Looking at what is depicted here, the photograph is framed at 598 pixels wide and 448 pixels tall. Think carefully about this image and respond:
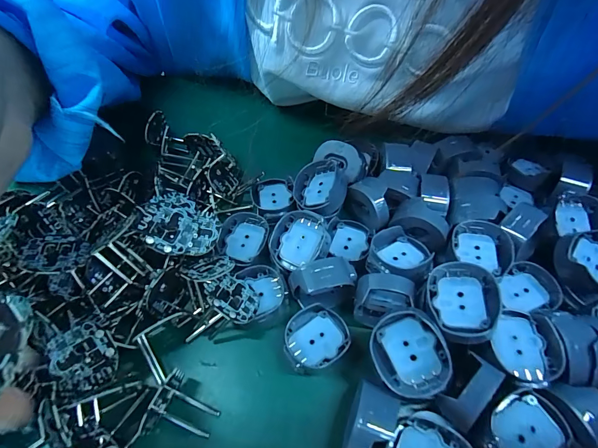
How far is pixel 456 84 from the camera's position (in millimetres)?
173

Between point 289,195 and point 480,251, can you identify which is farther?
point 289,195

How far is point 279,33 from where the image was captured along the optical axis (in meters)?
0.18

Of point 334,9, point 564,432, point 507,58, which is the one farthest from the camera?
point 334,9

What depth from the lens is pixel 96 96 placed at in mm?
144

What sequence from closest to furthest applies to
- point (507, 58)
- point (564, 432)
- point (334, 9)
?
point (564, 432) → point (507, 58) → point (334, 9)

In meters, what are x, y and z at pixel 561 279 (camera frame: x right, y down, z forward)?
(0.116, 0.025, 0.151)

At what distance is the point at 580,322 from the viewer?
129 millimetres

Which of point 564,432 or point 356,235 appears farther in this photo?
point 356,235

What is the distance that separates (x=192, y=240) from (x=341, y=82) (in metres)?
0.12

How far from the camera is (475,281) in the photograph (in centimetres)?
13.3

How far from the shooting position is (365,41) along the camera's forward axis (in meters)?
0.18

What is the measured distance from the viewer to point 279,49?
0.610 ft

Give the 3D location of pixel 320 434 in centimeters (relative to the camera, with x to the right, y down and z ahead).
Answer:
(0.8, 8.3, 13.4)

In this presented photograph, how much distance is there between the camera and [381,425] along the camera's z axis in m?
0.11

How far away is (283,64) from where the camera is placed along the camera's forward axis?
0.628 feet

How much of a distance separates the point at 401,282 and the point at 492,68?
10.8 cm

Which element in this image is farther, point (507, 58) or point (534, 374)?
point (507, 58)

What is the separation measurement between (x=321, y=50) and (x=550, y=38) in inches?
4.07

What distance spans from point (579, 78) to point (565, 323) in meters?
0.10

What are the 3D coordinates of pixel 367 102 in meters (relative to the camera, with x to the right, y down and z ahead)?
(0.040, -0.071, 0.199)

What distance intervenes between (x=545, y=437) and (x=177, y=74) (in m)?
0.30

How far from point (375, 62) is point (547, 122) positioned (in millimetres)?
93
